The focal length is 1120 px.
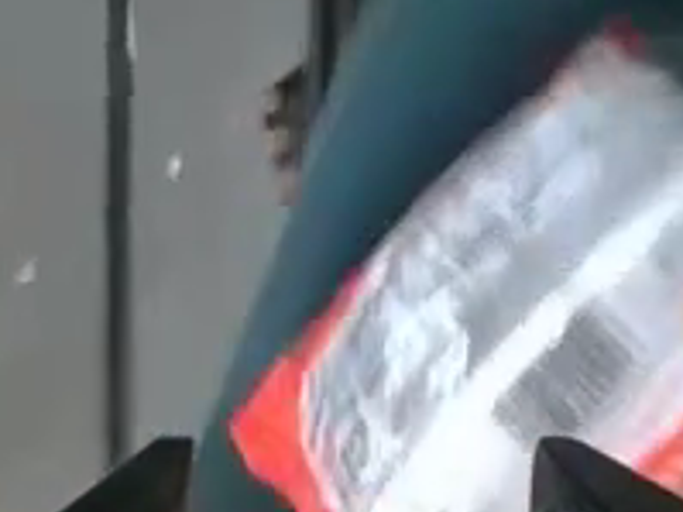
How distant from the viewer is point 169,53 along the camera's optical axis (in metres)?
1.776

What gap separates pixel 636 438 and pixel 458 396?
0.130ft

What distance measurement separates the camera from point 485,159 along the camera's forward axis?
0.824 feet

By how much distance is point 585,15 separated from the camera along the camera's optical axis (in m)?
0.265

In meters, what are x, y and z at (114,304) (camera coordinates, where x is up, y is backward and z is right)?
(-0.080, -1.821, -0.378)

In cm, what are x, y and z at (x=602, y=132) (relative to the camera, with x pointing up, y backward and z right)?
(2.5, -23.5, 5.3)

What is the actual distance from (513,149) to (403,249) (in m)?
0.033

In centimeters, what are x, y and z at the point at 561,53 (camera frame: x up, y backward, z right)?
(4.9, -27.4, 5.2)

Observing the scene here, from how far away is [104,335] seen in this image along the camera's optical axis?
72.32 inches

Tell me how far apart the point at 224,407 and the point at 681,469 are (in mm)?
131

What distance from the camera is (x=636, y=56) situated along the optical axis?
9.86 inches

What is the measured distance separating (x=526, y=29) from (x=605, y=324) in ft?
0.300

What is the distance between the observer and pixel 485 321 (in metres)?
0.227

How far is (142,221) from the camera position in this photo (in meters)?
1.790

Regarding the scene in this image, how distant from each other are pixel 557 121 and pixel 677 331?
6.3 cm

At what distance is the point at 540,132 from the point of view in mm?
245

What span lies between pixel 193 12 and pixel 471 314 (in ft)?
5.198

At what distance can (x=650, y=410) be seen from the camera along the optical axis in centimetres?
19.4
